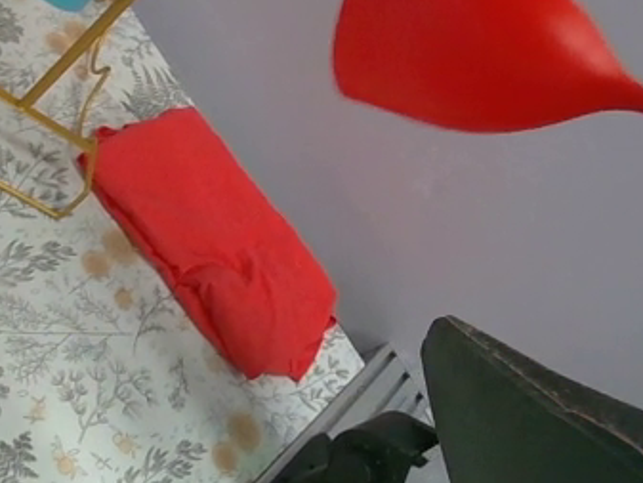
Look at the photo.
The range from the camera to the surface at (575, 16) is 31.1 centimetres.
The range from the camera to the surface at (624, 210) is 79.2 centimetres.
The range from the camera to the surface at (516, 369) is 11.8 centimetres.
The range from the camera to the surface at (248, 451) is 66.9 centimetres.
The range from the camera to the surface at (476, 384) is 12.8 centimetres.
The range from the camera to the surface at (363, 178) is 89.2 centimetres.
By my estimate, the surface at (302, 146) is 91.1 centimetres from the camera.
